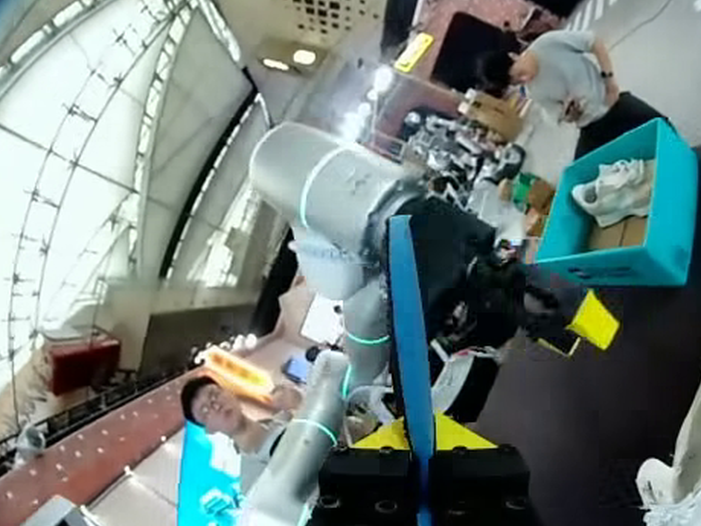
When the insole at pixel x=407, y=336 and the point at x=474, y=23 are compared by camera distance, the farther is the point at x=474, y=23.
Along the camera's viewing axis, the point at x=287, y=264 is seven hundred thirty-three centimetres out.
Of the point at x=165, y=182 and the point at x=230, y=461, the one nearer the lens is the point at x=230, y=461.
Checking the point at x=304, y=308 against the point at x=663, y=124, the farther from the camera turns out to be the point at x=304, y=308.
